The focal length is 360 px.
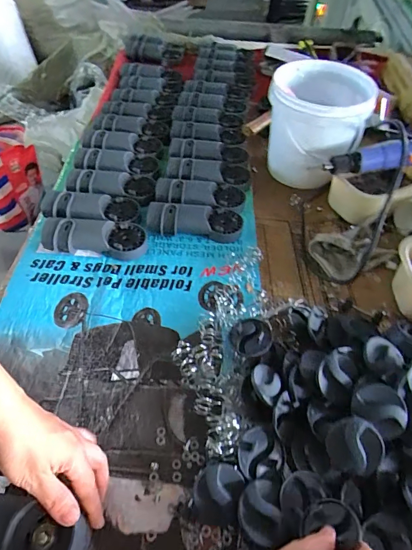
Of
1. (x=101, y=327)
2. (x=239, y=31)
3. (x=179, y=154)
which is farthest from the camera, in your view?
(x=239, y=31)

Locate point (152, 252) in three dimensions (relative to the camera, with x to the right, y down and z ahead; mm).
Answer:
(-89, -38, 605)

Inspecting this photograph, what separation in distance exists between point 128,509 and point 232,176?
1.835 feet

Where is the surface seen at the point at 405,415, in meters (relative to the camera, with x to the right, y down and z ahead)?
(0.219, 0.154, 0.398)

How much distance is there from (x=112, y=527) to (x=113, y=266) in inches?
13.86

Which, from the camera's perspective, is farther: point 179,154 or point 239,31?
point 239,31

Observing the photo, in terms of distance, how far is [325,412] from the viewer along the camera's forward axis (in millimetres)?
427

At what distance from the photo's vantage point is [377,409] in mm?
402

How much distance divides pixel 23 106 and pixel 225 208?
3.798 ft

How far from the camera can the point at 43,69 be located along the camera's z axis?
5.083 feet

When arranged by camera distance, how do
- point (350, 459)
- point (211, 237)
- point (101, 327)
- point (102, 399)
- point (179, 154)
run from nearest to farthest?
1. point (350, 459)
2. point (102, 399)
3. point (101, 327)
4. point (211, 237)
5. point (179, 154)

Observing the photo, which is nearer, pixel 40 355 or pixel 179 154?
pixel 40 355

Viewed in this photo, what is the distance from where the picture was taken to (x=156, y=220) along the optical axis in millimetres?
621

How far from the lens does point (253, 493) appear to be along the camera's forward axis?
37.2 cm

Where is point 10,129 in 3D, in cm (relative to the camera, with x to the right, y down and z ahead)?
(-82.3, -61.0, 152.5)

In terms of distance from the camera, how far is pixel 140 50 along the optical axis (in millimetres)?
1036

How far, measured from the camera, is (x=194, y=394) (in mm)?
462

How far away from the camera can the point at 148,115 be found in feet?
2.744

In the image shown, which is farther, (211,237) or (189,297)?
(211,237)

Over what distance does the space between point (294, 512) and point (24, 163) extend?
153.9cm

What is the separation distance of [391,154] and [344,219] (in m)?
0.130

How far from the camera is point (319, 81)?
2.282 feet

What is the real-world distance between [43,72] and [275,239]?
4.755ft
